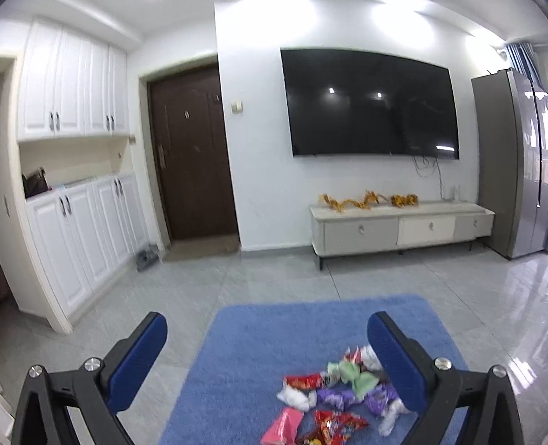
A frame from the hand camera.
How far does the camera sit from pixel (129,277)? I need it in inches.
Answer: approx. 73.8 inches
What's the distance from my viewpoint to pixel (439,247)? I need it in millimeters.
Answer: approx. 1787 millimeters
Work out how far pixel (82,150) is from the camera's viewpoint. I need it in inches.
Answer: approx. 63.2 inches
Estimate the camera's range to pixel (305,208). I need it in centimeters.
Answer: approx. 188.6 centimeters
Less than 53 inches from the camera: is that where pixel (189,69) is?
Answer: no
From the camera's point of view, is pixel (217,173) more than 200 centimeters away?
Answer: yes
